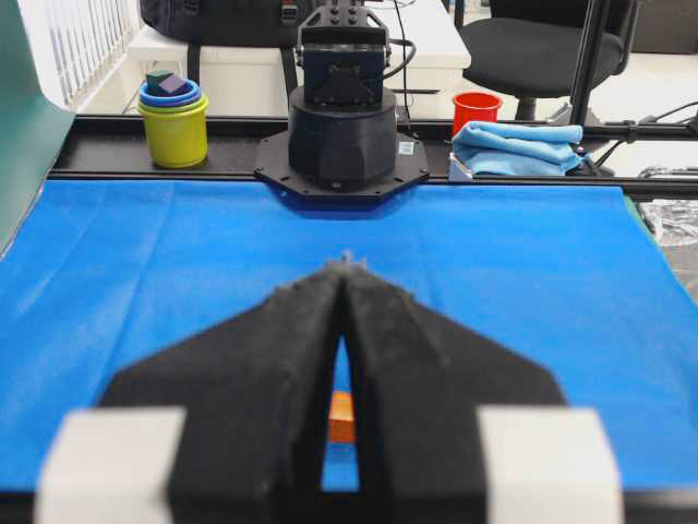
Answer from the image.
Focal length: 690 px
Q: Determine whether the red cup seen at (476, 110) is positioned farther from the camera than point (252, 92). Reply YES or NO.
A: NO.
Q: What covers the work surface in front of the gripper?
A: A blue cloth or sheet
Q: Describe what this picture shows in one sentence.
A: A robot's dark gripper reaches over a blue-covered table with an orange block partly hidden behind its fingers, while a black robot base, stacked cups, a red cup and a folded light blue cloth sit along the far edge.
Q: So how far away from us is the folded blue towel seen at (514, 147) in this picture?
A: 33.0 inches.
Q: Is point (600, 394) in excess of 10 inches from the lens? Reply YES or NO.
A: YES.
Q: Tell me the distance from the camera to point (488, 211).
A: 29.4 inches.
